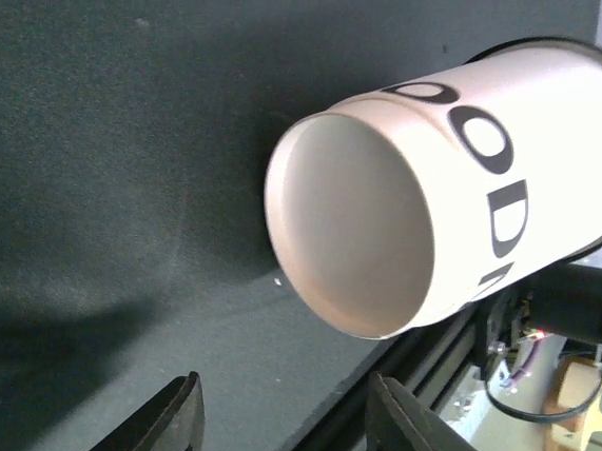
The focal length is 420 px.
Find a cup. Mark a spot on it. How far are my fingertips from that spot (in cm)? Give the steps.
Where the fingertips would meet: at (283, 399), depth: about 9.6 cm
Cup: at (440, 190), depth: about 8.6 cm
Forward = object depth - fingertip depth = 8.6 - 9.6 = -1.0 cm
Right of the fingertips: about 3.2 cm
Down from the fingertips: about -4.7 cm
Distance = sqrt(forward^2 + right^2 + down^2) = sqrt((-1.0)^2 + 3.2^2 + (-4.7)^2) = 5.8 cm
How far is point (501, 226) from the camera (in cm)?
9.5
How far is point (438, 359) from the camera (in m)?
0.267
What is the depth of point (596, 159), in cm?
10.7
